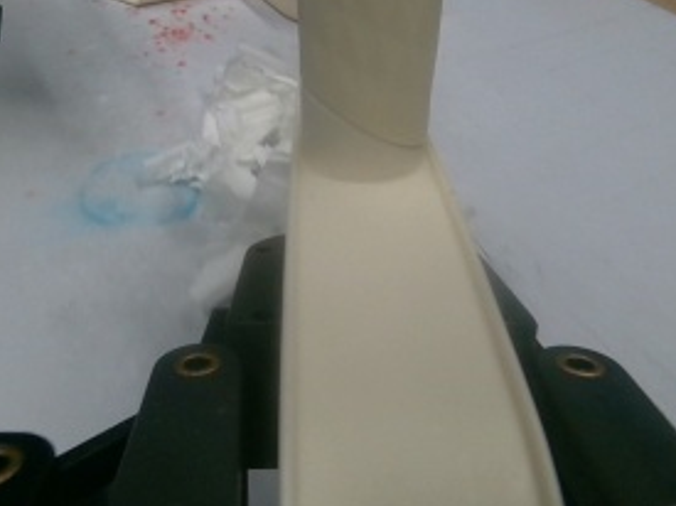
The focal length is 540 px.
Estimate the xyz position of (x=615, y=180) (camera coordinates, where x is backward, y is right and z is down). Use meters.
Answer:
(-0.248, 0.126, -0.033)

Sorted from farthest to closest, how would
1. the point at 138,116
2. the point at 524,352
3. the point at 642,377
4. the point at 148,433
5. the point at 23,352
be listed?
1. the point at 138,116
2. the point at 642,377
3. the point at 23,352
4. the point at 524,352
5. the point at 148,433

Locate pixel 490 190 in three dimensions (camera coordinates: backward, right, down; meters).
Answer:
(-0.232, 0.065, -0.027)

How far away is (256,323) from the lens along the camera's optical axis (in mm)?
83

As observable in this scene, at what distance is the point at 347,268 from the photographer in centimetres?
8.6

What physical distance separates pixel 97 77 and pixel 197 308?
0.501 feet

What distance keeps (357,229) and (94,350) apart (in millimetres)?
109

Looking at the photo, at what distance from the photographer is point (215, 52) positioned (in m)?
0.285

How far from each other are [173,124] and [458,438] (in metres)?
0.213

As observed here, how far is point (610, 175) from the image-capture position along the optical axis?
250 mm

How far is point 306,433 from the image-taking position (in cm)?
6.6

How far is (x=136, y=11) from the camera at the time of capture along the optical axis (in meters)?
0.308

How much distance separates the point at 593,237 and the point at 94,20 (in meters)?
0.281

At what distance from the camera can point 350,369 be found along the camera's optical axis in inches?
2.87

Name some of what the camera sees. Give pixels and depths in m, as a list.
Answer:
- brush (396, 340): 0.076 m

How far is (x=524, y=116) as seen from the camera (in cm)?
27.5

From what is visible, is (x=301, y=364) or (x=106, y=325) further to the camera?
(x=106, y=325)

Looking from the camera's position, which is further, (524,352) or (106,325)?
(106,325)
